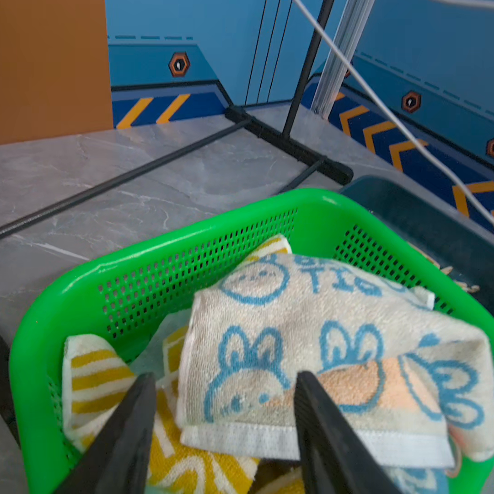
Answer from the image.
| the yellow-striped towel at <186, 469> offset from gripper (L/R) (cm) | 2.3 to the left |
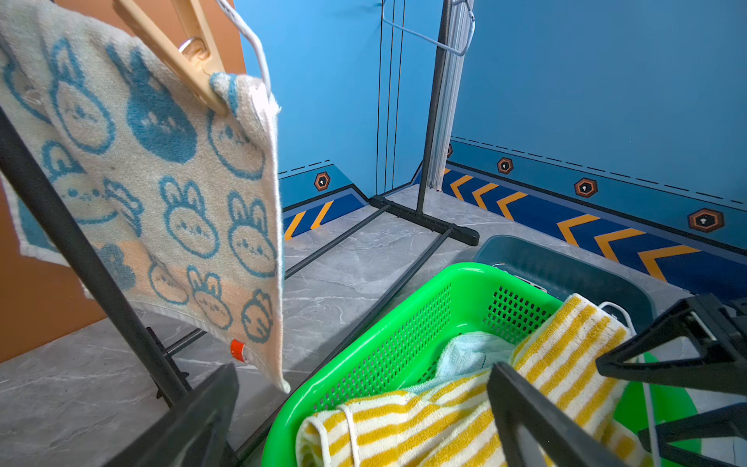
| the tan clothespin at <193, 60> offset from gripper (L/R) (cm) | 8.2 to the left |
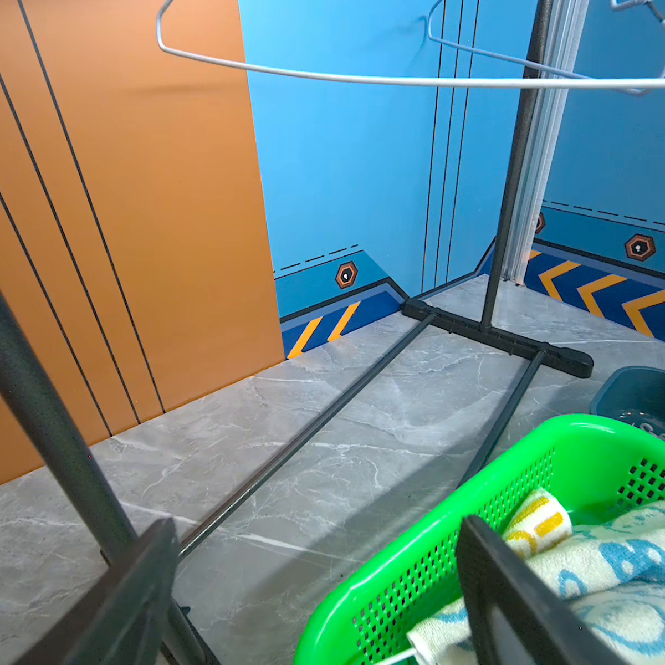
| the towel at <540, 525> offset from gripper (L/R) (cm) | 18.6 to the right |
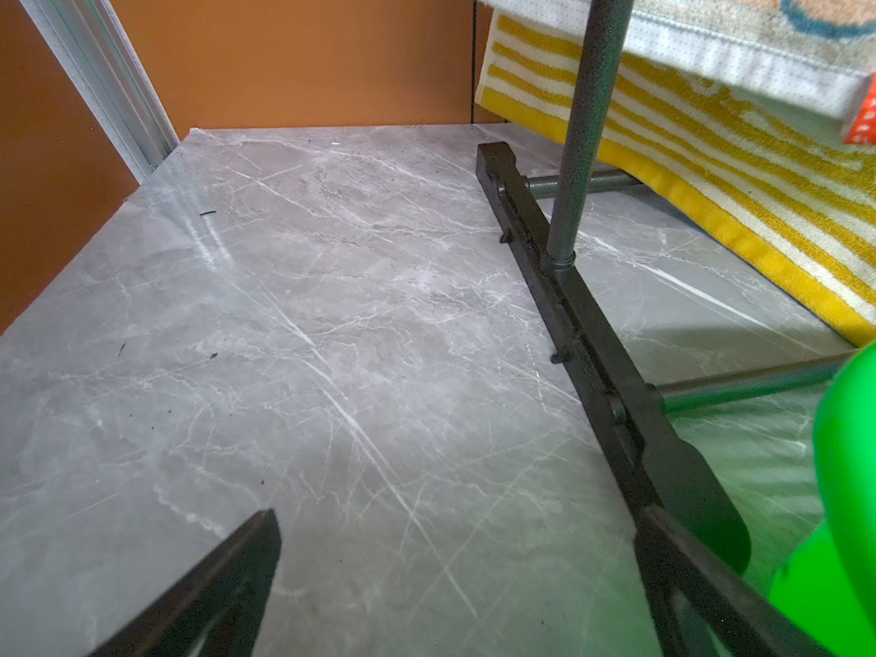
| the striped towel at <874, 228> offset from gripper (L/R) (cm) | 24.3 to the right |
